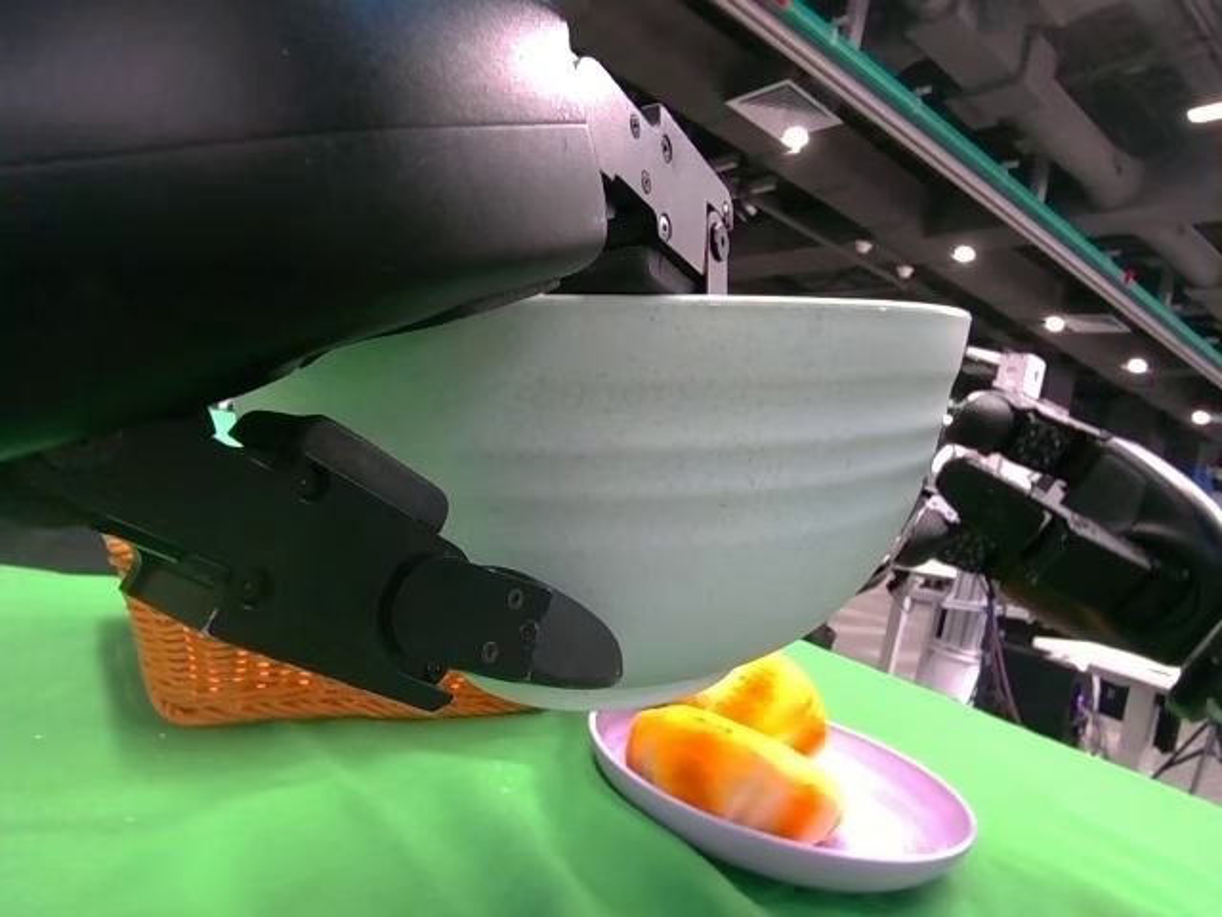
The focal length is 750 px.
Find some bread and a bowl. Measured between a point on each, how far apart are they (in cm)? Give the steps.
Bread: at (732, 772), depth ≈ 33.0 cm
Bowl: at (566, 440), depth ≈ 14.8 cm
Difference in the image plane ≈ 15.4 cm
Depth difference = 33.0 - 14.8 = 18.2 cm
Straight-line distance = √(difference in the image plane² + depth difference²) = √(15.4² + 18.2²) = 23.8 cm
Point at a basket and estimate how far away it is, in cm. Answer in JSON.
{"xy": [201, 682], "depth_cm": 34.7}
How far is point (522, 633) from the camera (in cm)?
13.1
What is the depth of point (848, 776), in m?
0.433
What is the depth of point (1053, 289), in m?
6.088
